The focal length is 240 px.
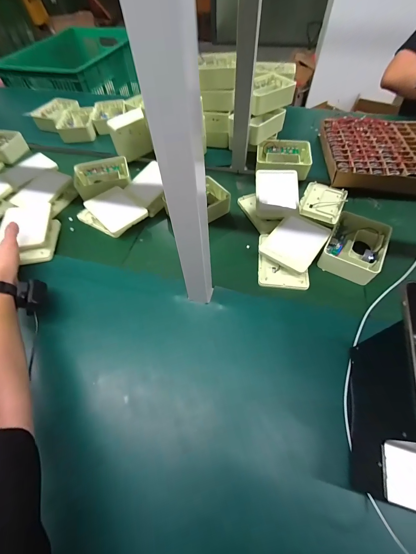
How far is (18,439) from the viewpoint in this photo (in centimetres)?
24.2

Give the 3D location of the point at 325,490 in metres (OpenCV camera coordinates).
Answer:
(0.160, 0.292, 0.329)

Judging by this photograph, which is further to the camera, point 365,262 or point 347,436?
point 365,262

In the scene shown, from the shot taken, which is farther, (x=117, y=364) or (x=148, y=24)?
(x=117, y=364)

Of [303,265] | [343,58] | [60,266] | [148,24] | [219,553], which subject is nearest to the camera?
[148,24]

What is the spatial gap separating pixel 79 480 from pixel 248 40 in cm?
79.1

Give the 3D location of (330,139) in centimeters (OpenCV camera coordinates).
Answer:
(34.5, -38.9, 68.4)

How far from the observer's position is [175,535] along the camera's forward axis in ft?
1.056

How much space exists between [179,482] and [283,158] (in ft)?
2.385

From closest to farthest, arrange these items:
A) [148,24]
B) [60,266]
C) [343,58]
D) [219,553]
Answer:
[148,24], [219,553], [60,266], [343,58]

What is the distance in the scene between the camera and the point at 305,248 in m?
0.481

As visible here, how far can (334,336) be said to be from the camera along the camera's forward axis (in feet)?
1.409

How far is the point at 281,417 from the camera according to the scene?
379mm

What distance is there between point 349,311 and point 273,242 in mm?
193

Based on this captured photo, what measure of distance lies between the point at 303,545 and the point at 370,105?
237.7 cm

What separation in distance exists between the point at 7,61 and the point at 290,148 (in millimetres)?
1305

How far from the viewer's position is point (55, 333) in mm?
435

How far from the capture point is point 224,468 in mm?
367

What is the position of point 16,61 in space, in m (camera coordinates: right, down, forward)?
(-0.832, -0.941, 1.051)

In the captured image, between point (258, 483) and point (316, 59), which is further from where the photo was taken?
point (316, 59)

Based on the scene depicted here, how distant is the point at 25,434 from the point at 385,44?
7.723 ft

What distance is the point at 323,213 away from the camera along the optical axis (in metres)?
0.579

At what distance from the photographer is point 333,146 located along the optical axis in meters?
0.665
